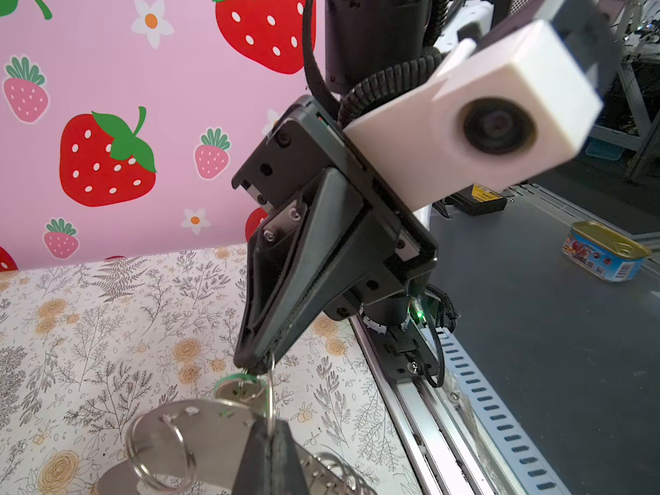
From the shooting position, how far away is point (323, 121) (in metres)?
0.156

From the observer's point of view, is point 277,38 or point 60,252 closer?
point 277,38

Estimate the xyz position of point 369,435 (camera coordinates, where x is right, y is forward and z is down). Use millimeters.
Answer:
(40, 380, 195)

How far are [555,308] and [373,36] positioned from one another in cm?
52.4

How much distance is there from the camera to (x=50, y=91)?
1.560 ft

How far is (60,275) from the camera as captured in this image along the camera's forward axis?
1.797 ft

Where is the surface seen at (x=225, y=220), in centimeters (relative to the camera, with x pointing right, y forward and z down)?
(-22.7, 68.3, -5.3)

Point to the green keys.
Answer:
(222,382)

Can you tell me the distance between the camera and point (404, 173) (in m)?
0.161

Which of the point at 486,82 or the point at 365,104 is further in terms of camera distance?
the point at 365,104

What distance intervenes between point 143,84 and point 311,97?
0.505 meters

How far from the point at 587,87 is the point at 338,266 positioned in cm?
8.7

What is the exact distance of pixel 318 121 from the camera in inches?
5.97

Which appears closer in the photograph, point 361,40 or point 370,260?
point 370,260

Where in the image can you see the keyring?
[270,399]

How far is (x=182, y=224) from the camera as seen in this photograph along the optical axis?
2.166 feet

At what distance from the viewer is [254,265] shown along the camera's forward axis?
160mm

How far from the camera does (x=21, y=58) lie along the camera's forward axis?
0.444 meters

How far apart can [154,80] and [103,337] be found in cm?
39.9
